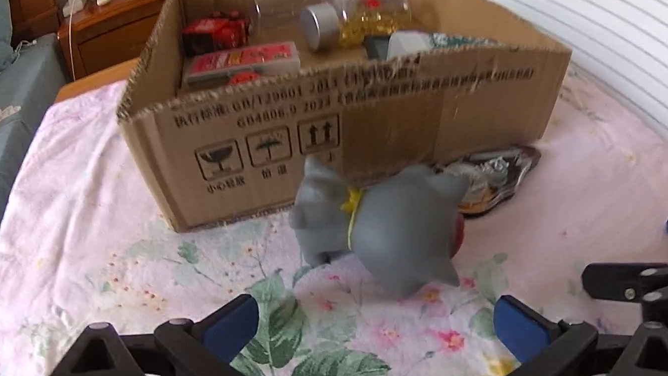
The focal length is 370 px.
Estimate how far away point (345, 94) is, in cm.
15.9
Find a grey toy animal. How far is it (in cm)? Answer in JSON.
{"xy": [386, 227], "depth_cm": 14.7}
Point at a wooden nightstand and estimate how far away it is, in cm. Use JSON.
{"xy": [131, 15], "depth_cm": 73.3}
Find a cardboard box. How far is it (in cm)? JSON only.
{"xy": [431, 120], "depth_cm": 19.1}
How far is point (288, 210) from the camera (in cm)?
19.4
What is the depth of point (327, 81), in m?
0.150
